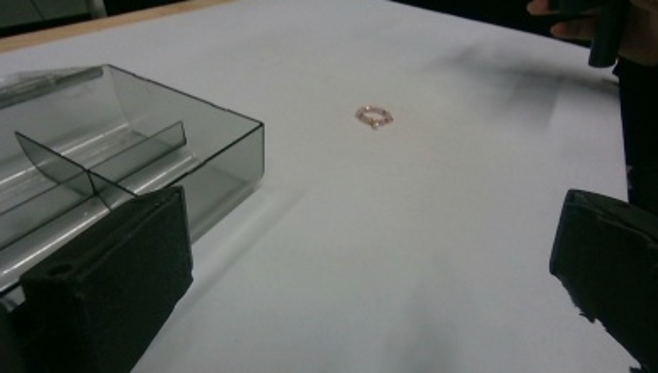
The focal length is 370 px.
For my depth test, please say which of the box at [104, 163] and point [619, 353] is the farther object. box at [104, 163]
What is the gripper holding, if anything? Nothing
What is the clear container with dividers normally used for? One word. Storage
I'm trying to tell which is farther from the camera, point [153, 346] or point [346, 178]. point [346, 178]
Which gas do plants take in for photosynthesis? Carbon dioxide
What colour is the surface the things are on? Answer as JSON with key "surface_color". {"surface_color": "white"}
